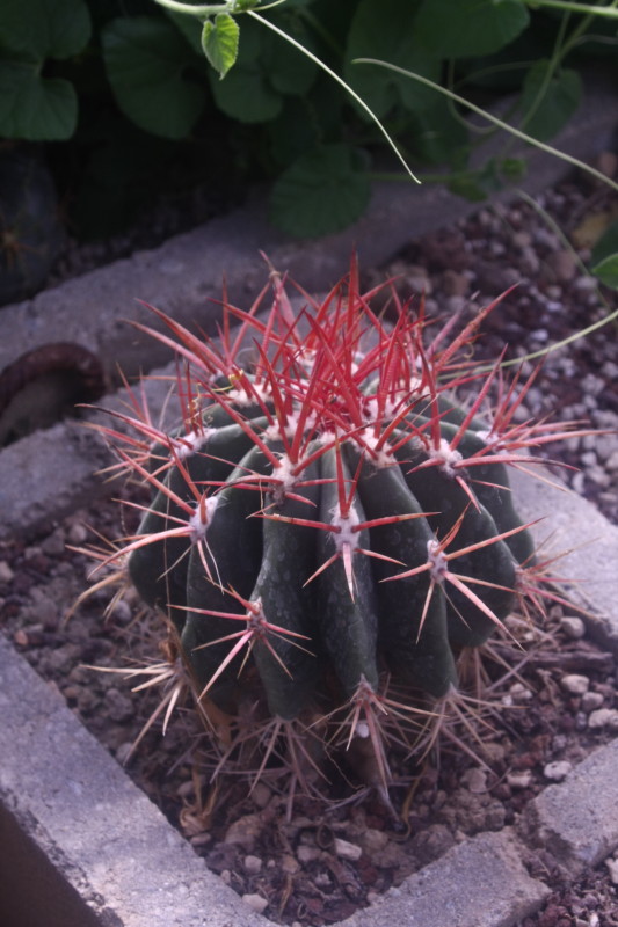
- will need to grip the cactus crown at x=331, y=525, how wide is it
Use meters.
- 0.260 metres
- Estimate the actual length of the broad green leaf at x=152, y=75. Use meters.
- 0.097 metres
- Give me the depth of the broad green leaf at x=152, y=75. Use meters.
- 1.244 metres
